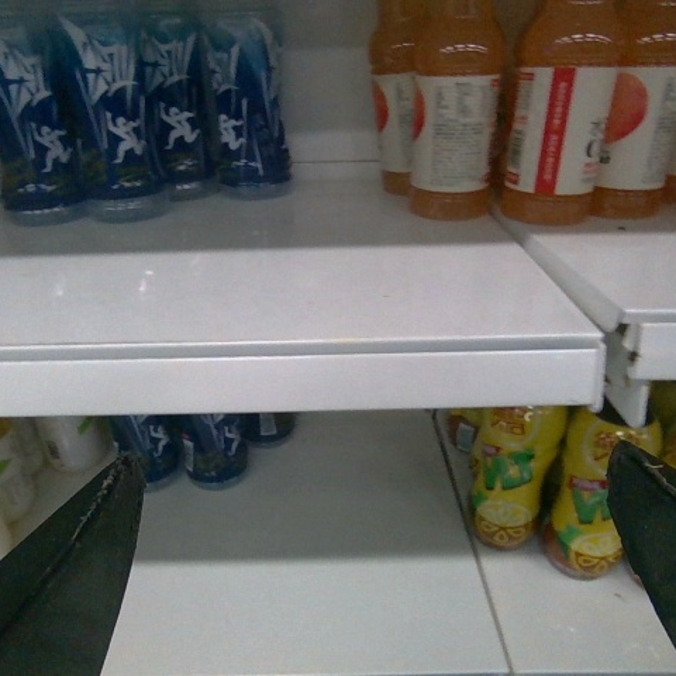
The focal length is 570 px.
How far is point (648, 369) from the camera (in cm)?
27.7
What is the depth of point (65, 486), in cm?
61.4
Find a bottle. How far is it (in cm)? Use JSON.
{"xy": [568, 55], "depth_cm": 36.4}
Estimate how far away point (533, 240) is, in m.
0.390
